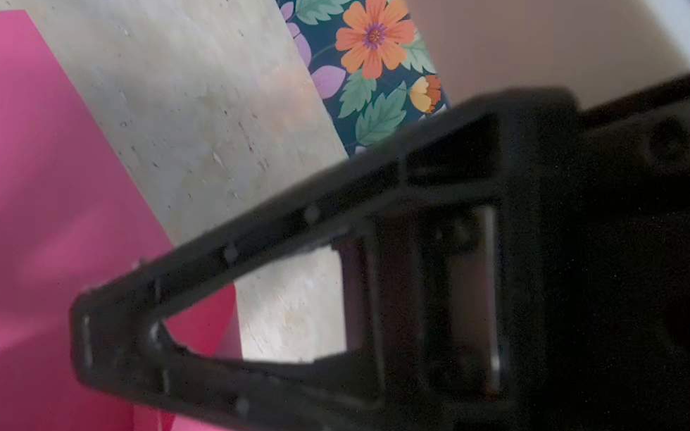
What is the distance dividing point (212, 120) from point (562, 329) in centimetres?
23.5

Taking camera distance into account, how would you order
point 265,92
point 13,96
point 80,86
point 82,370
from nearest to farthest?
point 82,370 → point 13,96 → point 80,86 → point 265,92

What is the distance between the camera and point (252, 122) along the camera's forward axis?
13.38 inches

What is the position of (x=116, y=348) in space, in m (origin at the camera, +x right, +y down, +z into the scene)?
(-0.038, 0.021, 0.072)

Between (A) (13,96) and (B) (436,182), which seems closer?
(B) (436,182)

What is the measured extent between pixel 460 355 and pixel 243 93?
0.972 feet

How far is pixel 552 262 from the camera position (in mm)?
83

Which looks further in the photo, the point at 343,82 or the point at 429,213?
the point at 343,82

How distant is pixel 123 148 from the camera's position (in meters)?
0.185

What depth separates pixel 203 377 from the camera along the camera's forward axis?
0.076m

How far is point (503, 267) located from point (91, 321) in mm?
65

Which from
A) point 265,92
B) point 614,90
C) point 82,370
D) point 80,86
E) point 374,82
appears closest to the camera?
point 82,370

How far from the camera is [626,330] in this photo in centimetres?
8.0

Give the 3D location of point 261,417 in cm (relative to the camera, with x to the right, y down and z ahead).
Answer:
(-1.4, 3.3, 7.9)

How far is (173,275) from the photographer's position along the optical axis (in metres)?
0.077

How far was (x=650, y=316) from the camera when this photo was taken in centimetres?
7.8

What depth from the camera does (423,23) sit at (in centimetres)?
12.5

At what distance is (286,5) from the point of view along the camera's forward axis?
2.195 feet

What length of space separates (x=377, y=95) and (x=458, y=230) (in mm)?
607

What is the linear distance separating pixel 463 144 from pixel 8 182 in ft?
0.396

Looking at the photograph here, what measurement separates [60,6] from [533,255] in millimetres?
198

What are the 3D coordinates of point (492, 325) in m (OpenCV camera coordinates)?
(0.021, 0.016, 0.080)

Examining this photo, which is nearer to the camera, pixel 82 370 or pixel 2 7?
pixel 82 370
